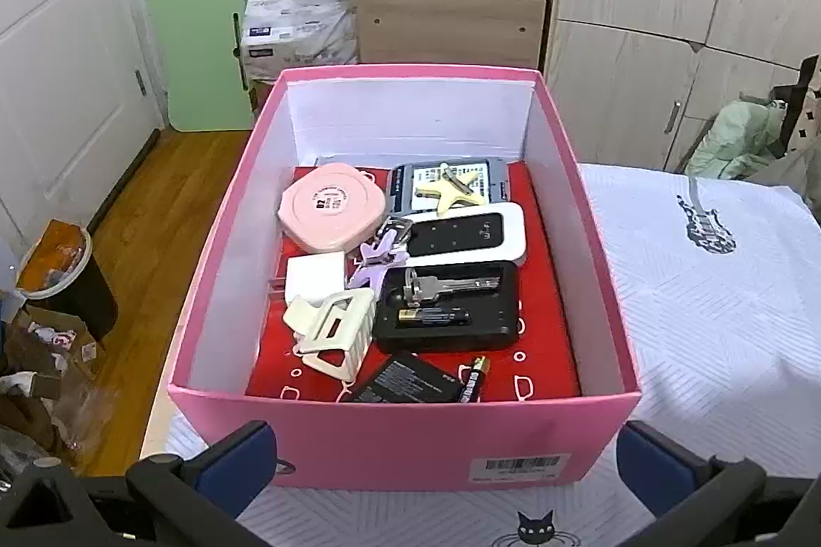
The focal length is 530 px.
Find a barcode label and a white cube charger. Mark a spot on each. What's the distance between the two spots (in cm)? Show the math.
Barcode label: pixel (523, 468), depth ≈ 26.7 cm
White cube charger: pixel (313, 282), depth ≈ 35.3 cm
Offset in the image plane ≈ 16.3 cm
Depth offset = 35.3 - 26.7 = 8.6 cm
Total distance = √(offset in the image plane² + depth offset²) = √(16.3² + 8.6²) = 18.4 cm
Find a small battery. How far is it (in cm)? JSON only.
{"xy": [433, 316], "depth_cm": 32.8}
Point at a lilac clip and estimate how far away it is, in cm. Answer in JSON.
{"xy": [380, 257], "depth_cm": 36.5}
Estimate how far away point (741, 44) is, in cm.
106.7
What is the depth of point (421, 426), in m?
0.222
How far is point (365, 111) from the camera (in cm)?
41.6
